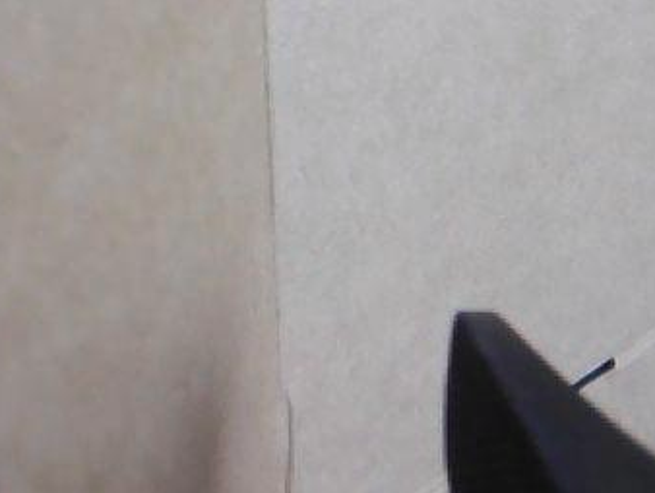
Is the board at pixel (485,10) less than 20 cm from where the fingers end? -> Yes.
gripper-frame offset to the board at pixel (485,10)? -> 4.3 cm to the right, 2.5 cm up and 10.0 cm forward.
